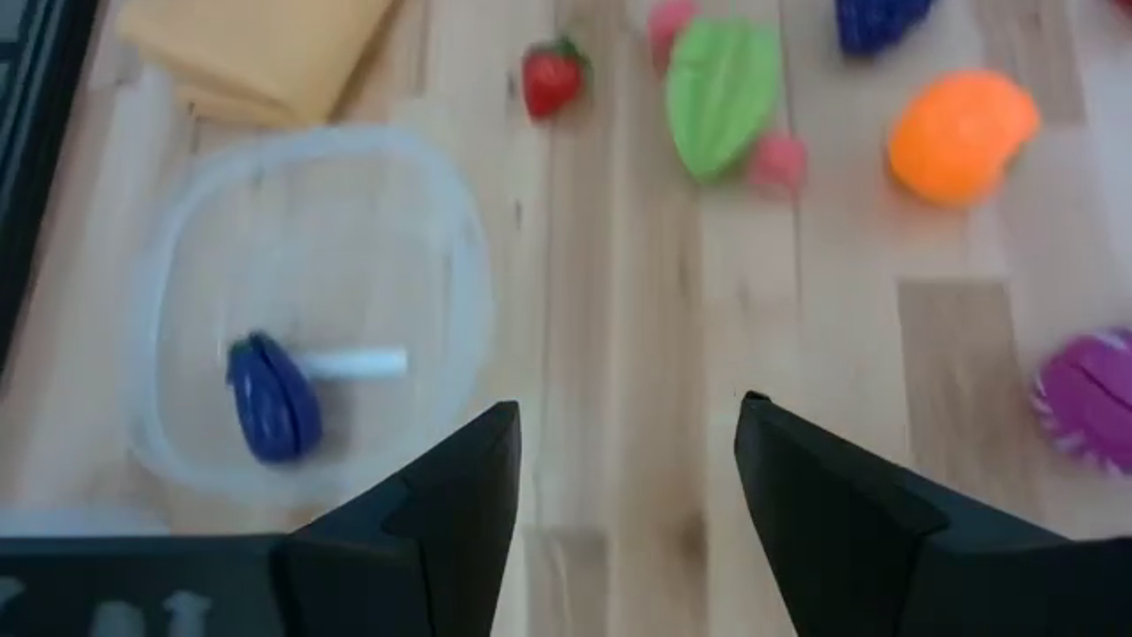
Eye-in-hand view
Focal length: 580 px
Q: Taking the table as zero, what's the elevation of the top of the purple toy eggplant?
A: 0.039m
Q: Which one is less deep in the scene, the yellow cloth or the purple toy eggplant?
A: the purple toy eggplant
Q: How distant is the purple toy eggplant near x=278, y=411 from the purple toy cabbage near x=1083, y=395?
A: 0.325m
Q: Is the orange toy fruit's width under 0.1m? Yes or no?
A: yes
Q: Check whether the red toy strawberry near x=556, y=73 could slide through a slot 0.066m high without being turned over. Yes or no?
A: yes
